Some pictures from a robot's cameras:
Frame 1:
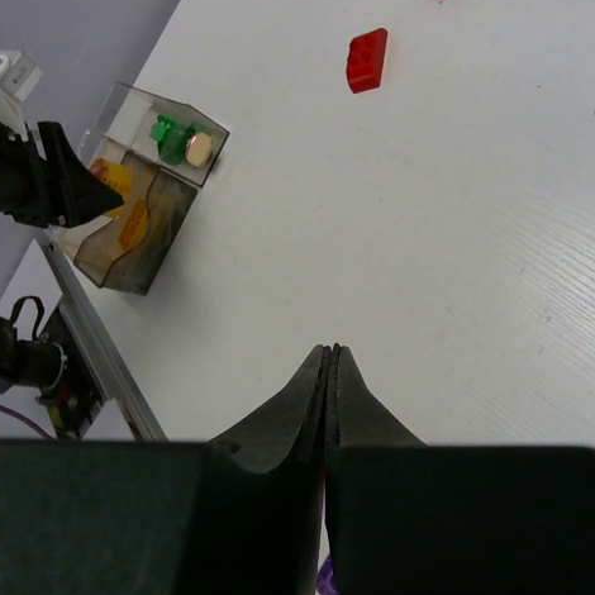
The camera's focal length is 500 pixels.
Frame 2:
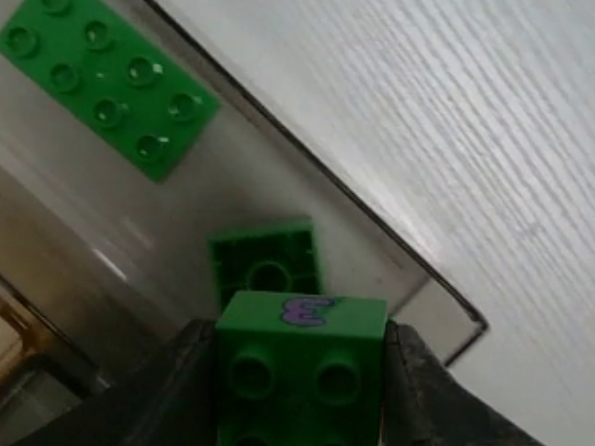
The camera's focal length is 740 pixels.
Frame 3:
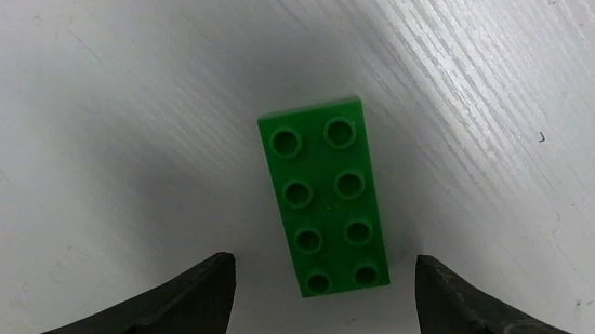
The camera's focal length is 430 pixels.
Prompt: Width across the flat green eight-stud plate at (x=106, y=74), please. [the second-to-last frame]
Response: Roughly 1.2 inches

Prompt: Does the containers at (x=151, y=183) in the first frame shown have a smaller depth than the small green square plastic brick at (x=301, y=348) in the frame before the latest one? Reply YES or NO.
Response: NO

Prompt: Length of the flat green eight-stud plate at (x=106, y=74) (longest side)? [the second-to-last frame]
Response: Roughly 2.6 inches

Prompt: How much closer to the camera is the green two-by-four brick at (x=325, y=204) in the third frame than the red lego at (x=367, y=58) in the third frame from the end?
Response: 13.9 inches

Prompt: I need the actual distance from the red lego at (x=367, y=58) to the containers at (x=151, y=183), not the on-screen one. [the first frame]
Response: Roughly 11.6 inches

